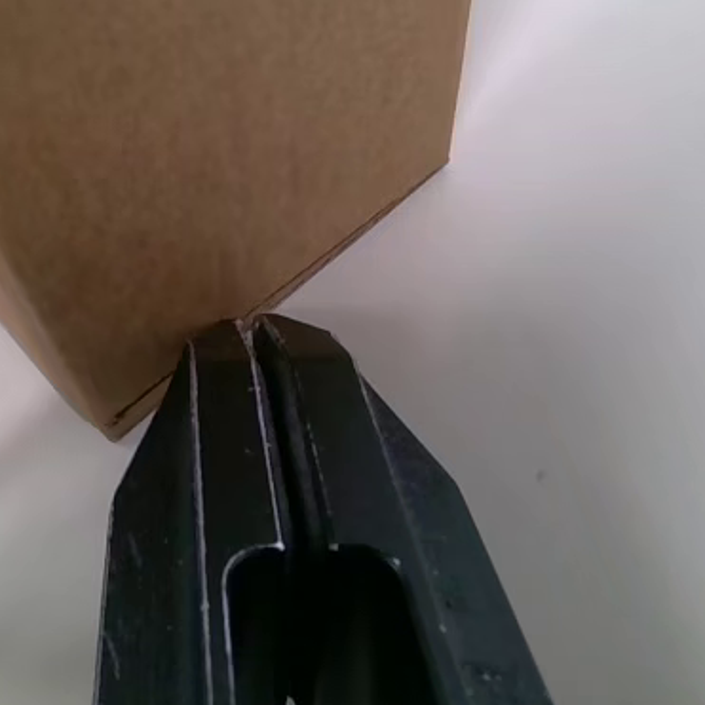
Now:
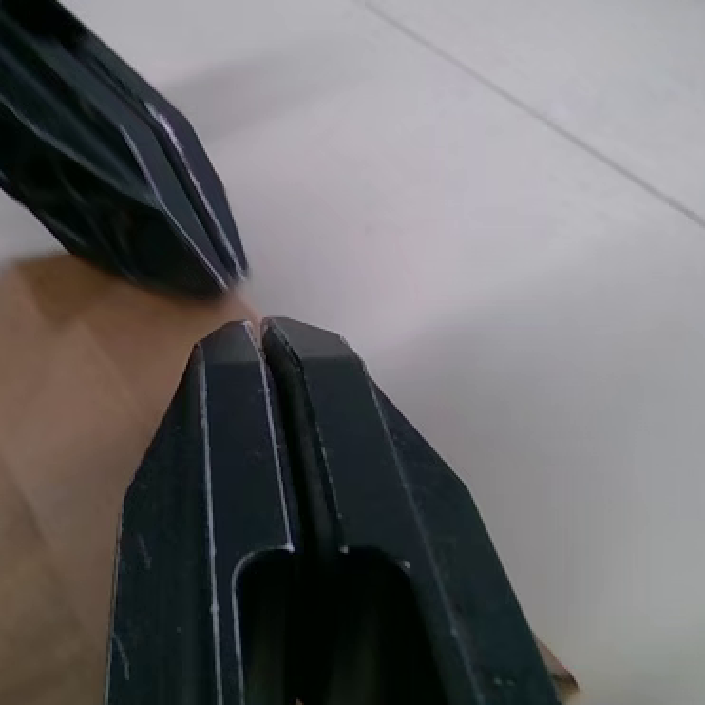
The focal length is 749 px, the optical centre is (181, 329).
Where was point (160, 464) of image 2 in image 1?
on the gripper
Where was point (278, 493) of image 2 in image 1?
on the gripper
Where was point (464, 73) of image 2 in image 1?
out of view
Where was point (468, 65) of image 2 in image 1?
out of view
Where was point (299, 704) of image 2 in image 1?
on the gripper
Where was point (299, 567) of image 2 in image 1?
on the gripper
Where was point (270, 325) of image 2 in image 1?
on the gripper
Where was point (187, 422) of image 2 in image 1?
on the gripper
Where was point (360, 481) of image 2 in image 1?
on the gripper
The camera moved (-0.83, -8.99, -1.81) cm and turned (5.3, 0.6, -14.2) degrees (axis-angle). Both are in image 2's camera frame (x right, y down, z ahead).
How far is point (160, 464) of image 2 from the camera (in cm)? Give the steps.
In image 1: it moves with the camera, so can't triangulate
Estimated depth: about 6.8 cm
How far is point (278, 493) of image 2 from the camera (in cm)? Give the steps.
In image 1: it moves with the camera, so can't triangulate
Estimated depth: about 6.3 cm
